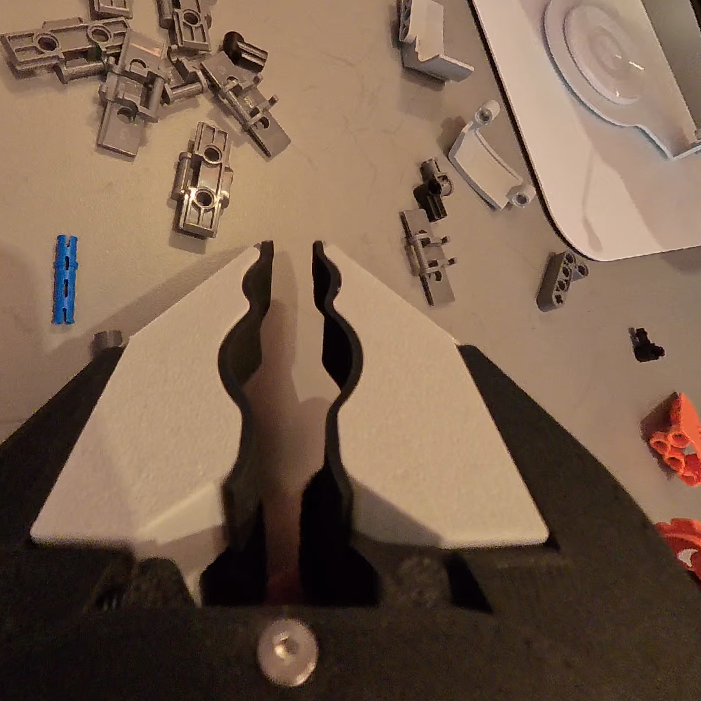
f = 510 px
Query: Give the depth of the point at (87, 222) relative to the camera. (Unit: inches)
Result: about 5.3 inches
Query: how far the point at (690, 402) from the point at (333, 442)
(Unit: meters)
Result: about 0.251 meters
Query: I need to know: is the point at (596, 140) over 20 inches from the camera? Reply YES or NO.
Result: NO
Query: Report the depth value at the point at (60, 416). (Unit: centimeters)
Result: about 7.6 centimeters
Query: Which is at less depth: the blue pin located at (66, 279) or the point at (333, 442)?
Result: the point at (333, 442)
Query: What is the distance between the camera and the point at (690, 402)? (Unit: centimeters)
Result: about 27.0 centimeters
